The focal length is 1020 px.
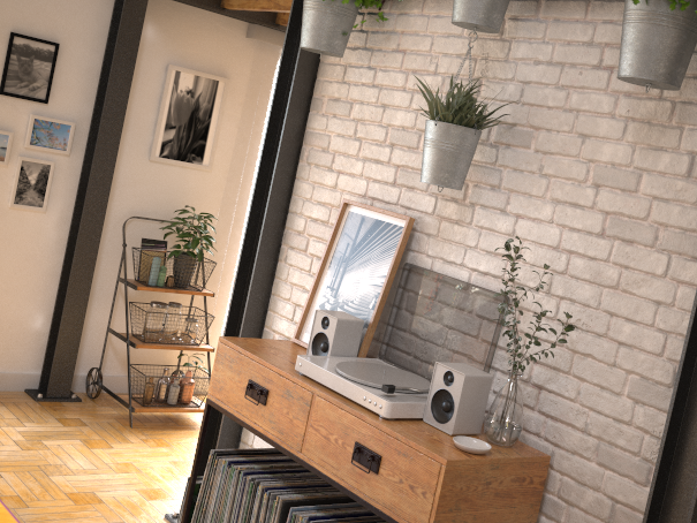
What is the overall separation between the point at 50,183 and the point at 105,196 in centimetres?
30

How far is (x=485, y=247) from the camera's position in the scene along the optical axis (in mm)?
3369

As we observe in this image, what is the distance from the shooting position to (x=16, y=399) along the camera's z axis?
227 inches

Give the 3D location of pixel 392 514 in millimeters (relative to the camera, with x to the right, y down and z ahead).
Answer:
(126, 716, 2923)

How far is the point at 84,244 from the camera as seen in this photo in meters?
5.77

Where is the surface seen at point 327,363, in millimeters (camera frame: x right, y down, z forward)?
(-67, 337, 3409)

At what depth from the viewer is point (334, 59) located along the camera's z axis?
416 centimetres

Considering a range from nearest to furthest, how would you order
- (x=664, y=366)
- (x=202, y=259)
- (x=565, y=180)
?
(x=664, y=366) < (x=565, y=180) < (x=202, y=259)

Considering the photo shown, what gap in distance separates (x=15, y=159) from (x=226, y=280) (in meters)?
1.53

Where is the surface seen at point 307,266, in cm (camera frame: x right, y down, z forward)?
(-17, 2, 416)

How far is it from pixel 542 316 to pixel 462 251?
58cm

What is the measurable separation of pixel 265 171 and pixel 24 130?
1901 mm

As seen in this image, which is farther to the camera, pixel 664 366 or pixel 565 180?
pixel 565 180

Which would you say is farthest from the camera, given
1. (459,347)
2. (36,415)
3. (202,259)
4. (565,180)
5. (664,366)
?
(202,259)

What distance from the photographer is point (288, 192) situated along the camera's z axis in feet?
14.1

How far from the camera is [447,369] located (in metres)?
3.07

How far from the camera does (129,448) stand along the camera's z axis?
17.4 ft

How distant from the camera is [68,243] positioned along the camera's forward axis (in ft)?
19.2

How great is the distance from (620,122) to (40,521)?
2807mm

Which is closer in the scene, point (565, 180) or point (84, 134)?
point (565, 180)

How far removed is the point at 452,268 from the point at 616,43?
95cm

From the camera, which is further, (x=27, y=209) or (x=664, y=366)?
(x=27, y=209)

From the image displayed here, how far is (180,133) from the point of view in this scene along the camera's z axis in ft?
20.1
